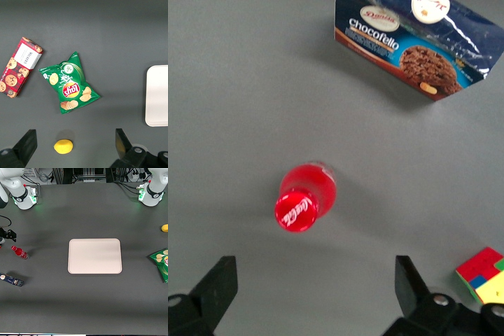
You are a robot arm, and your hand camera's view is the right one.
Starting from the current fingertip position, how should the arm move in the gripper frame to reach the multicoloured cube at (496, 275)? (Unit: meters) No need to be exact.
right 0.20 / down 0.09 / forward 0.15

